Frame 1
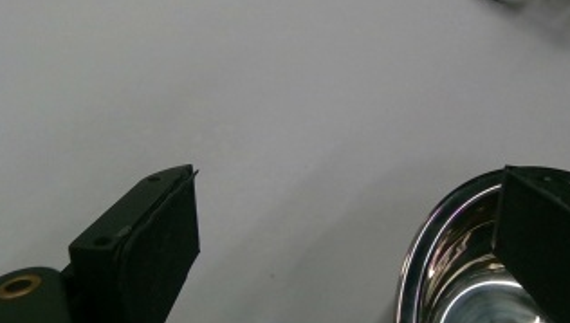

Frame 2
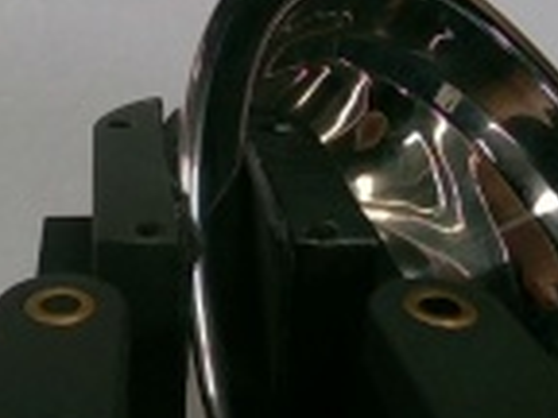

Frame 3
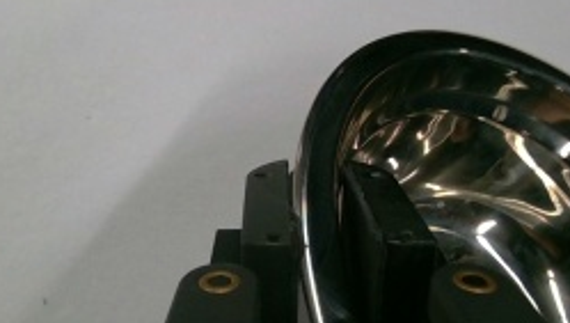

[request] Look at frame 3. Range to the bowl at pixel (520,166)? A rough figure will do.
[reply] 16 cm.
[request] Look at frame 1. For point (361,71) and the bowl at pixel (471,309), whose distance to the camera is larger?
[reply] Point (361,71).
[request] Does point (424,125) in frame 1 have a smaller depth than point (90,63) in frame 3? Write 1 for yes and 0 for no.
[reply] 0
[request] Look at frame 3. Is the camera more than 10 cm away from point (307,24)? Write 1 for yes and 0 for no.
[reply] 1
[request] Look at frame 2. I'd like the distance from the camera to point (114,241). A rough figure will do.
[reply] 8 cm.
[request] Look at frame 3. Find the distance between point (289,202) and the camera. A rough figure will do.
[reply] 9 cm.
